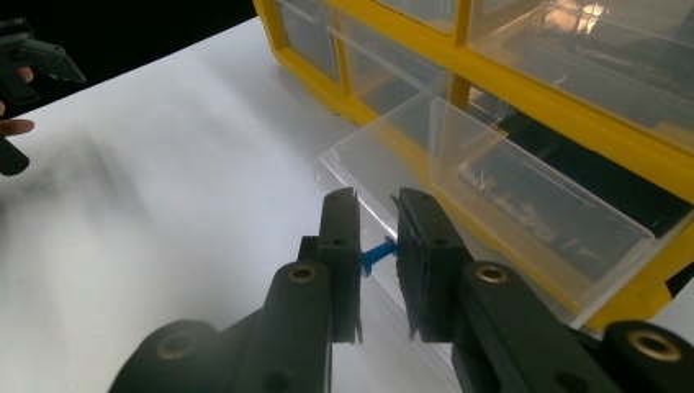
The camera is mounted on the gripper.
Input: distance from camera to the point at [228, 77]? Give it in mm.
Output: ~405 millimetres.
Input: Let me know whether the point at [138, 35] is farther from the camera than 900 millimetres.
Output: No.
Input: Can you estimate how far the point at [614, 302] is from the point at [313, 159]? Give it in mm.
Output: ~226 millimetres.
Input: What distance separates the point at [356, 180] from the camera? Give it in mm.
Output: ~152 millimetres.
Input: What is the true 3D distance from the point at [138, 35] to the point at [151, 113]? Give it in mm.
Output: ~310 millimetres.
Input: quick q: the point at [532, 271] farther from cam than the point at [614, 302]?
Output: Yes.
Input: How far are the point at [228, 77] and the point at [532, 271] from each other? Give it in mm.
Output: ~361 millimetres.
